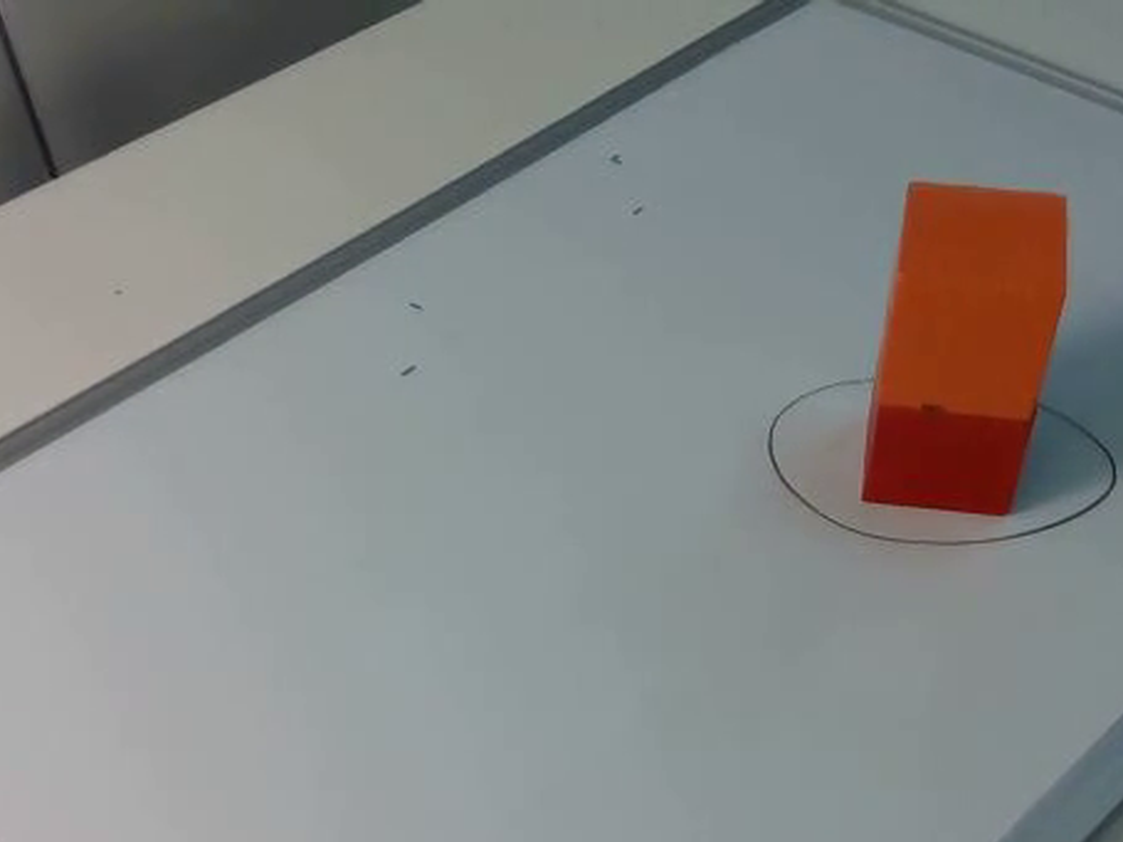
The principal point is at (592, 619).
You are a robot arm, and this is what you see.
In millimetres, what is the displacement from the camera's optical center to the circle? Use the axes x right, y up, z backward.
Answer:
(85, 70, -562)
